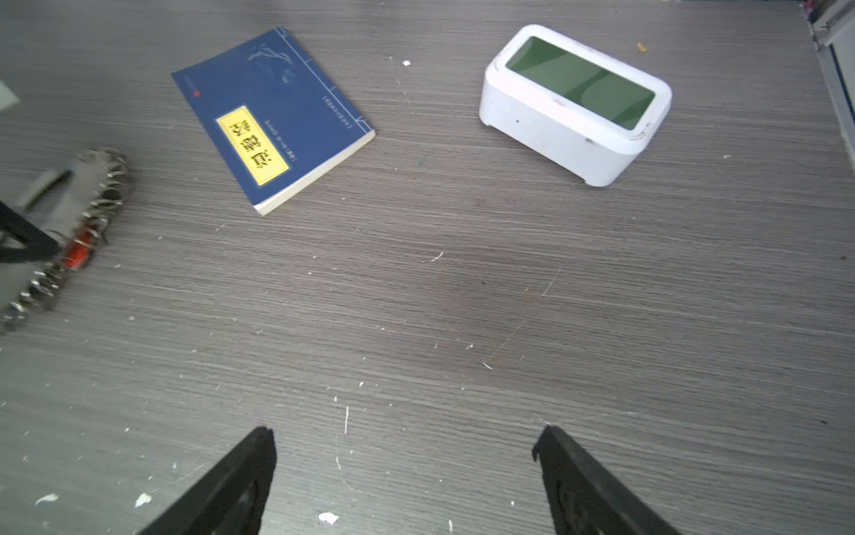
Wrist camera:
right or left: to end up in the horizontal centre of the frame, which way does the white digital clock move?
Left

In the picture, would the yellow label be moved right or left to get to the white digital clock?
Right

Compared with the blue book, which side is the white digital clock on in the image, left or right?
Right

